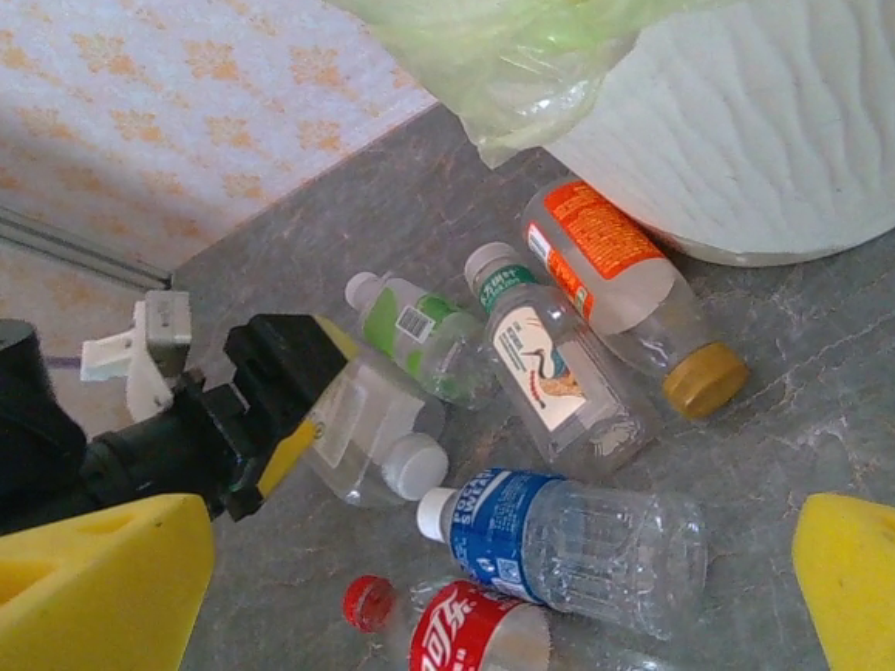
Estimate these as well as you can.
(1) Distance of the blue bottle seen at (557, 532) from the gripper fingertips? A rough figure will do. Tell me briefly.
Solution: Roughly 21 cm.
